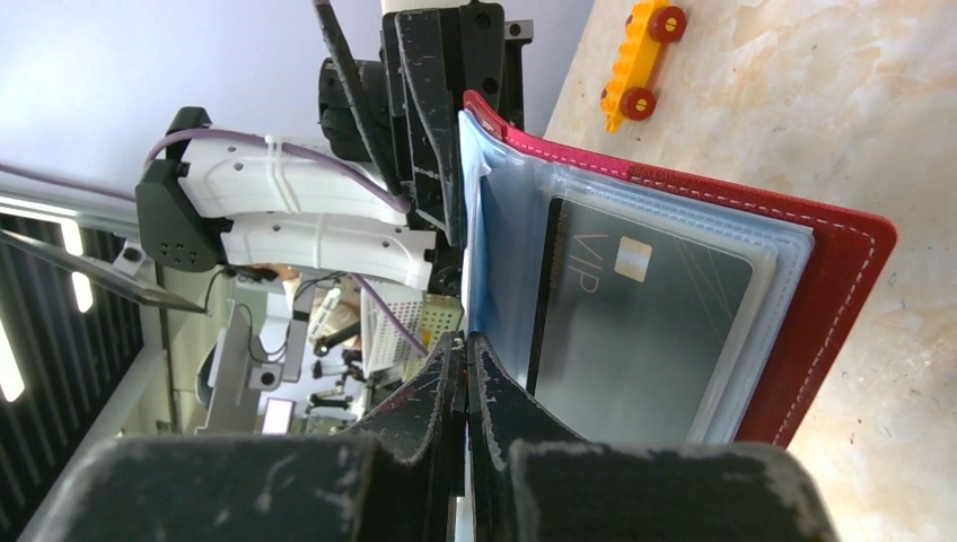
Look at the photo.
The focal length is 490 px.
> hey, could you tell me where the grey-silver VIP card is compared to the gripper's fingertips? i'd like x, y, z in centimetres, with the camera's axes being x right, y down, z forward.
(4.7, -1.6, -2.2)
